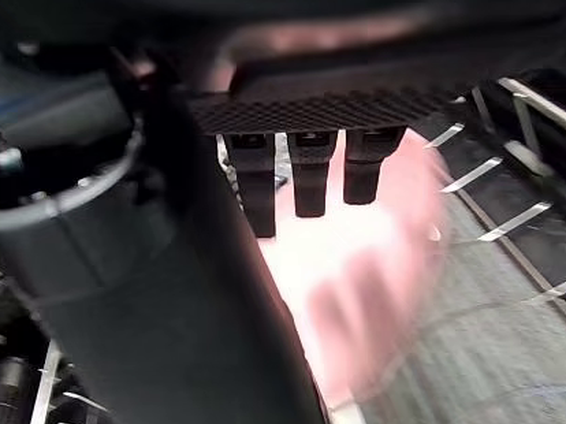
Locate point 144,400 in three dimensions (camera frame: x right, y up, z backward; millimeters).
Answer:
(-21, -29, -61)

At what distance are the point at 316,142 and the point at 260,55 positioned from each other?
0.226ft

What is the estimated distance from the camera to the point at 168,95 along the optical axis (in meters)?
0.06

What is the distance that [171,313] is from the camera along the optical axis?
0.06 metres

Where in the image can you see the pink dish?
[383,257]

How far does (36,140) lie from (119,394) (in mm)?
38

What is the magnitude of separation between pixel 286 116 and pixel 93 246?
0.127 feet

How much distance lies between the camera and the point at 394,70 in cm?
5.6

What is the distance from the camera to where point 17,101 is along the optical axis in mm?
49

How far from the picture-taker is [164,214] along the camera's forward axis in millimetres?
51

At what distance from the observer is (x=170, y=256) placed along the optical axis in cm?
5.2

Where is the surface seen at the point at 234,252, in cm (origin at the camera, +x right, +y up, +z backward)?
(-0.7, -0.6, -6.0)

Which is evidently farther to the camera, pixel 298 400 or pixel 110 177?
pixel 298 400

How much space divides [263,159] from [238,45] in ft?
0.24

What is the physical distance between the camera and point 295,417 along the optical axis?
7.2 cm

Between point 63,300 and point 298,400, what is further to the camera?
point 298,400

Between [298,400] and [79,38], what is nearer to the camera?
[79,38]

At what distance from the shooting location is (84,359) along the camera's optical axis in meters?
0.06
